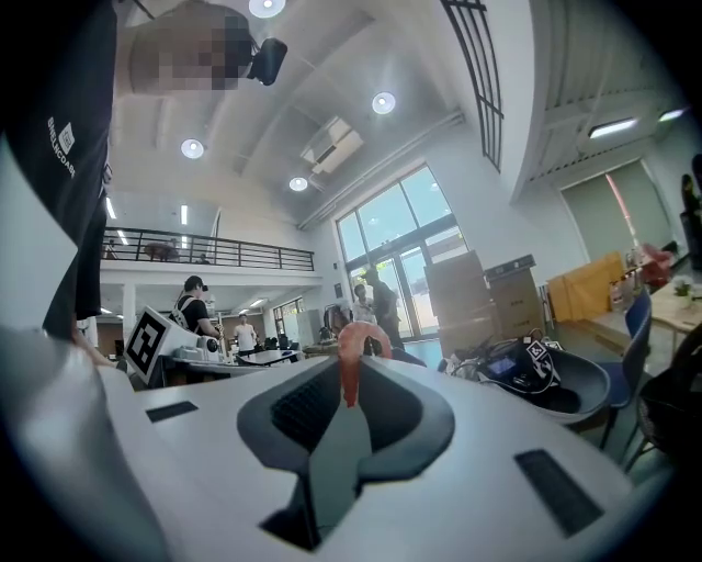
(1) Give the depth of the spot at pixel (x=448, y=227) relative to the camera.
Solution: 3.46 m
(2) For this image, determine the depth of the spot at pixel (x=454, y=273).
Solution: 2.05 m
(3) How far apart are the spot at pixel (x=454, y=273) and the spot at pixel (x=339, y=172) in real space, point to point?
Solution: 4.40 m
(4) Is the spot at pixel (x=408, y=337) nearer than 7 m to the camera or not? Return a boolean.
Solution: True
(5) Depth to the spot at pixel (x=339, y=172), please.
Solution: 4.56 m
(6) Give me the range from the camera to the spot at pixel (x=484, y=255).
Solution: 2.72 m
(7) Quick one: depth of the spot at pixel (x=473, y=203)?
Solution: 2.82 m
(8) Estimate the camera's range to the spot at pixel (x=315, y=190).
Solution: 5.23 m
